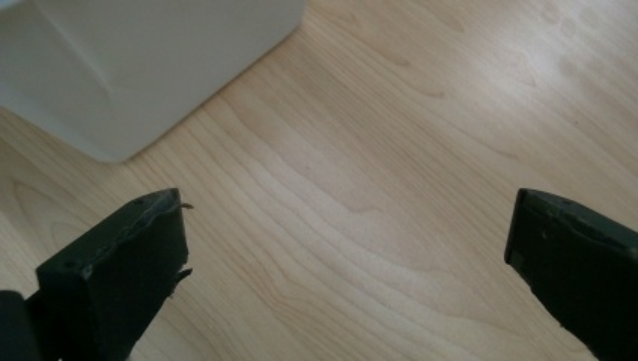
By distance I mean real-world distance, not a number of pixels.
The distance of point column 75, row 229 from point column 580, row 42 is about 37.5 cm.
From where the picture was taken, point column 580, row 42 is about 26.0 cm away.
The depth of point column 24, row 125 is 18.1 cm.
The range from the camera to point column 75, row 229 is 17.0 cm.
The nearer to the camera, of point column 18, row 97 and point column 616, row 72, is point column 18, row 97.
From point column 18, row 97 to point column 300, row 118 it is 13.3 cm.
